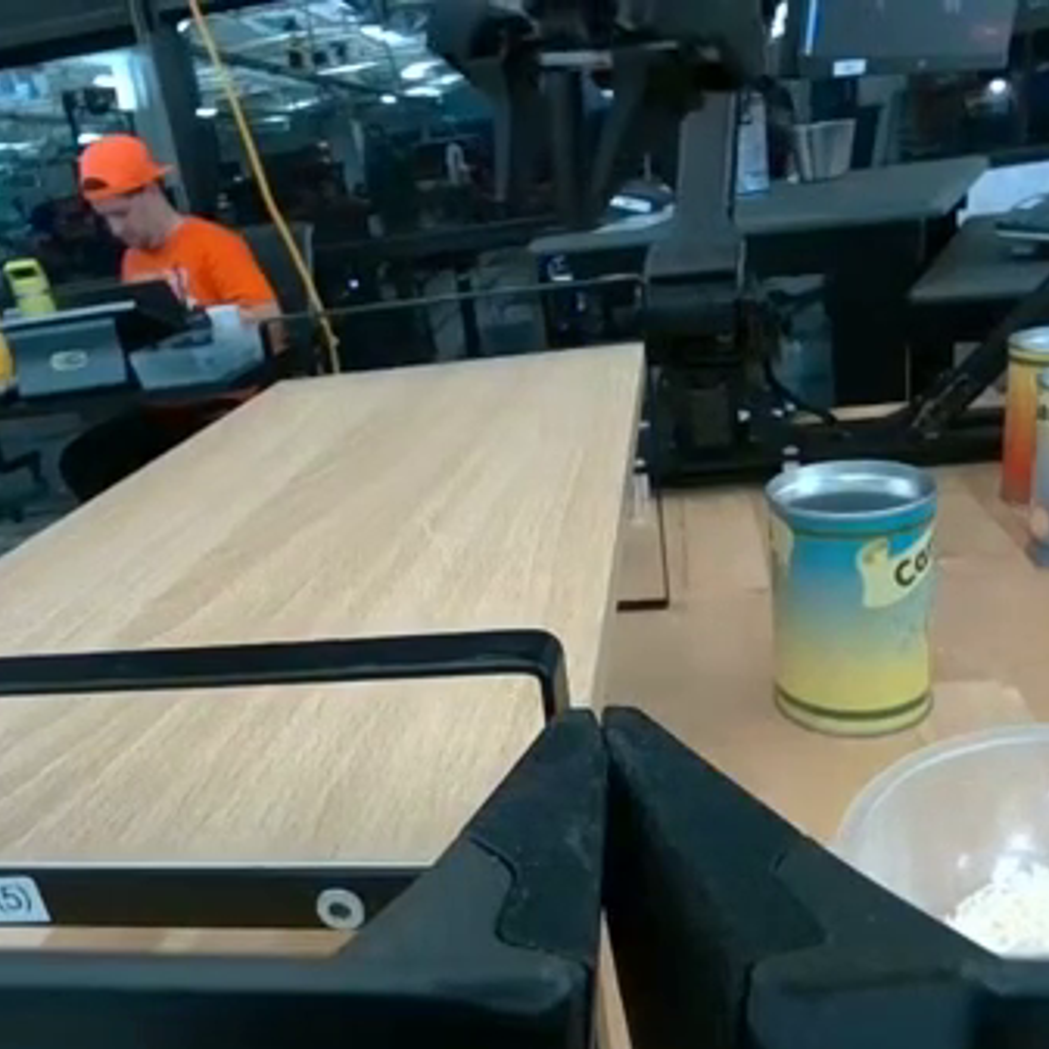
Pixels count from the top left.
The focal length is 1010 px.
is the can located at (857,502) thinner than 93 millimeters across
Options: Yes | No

Yes

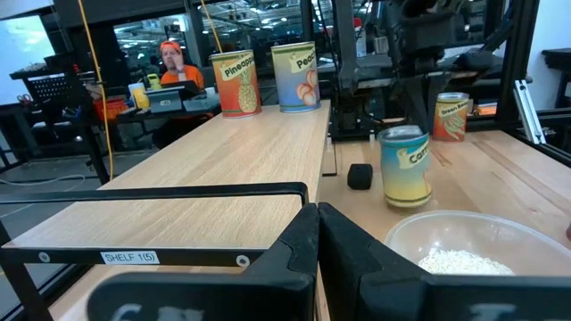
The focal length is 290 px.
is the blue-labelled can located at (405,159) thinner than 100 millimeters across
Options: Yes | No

Yes

